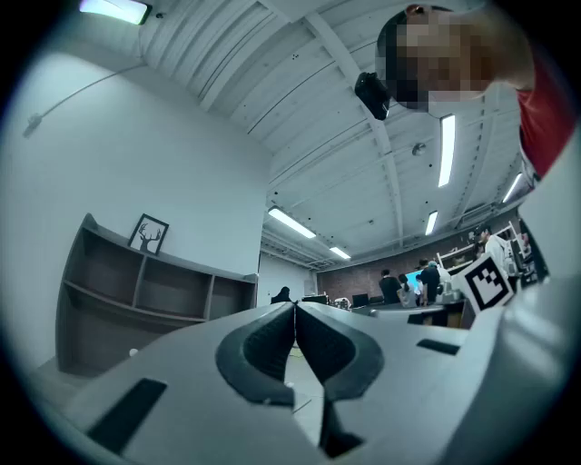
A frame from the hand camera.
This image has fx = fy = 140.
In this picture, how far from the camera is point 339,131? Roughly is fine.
143 cm.

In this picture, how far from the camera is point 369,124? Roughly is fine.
131 cm.

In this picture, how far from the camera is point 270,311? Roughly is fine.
9 cm.

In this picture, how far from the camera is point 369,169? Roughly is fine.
189 cm.

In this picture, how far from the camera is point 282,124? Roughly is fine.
140 cm.

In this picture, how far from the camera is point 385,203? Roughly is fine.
257 cm.

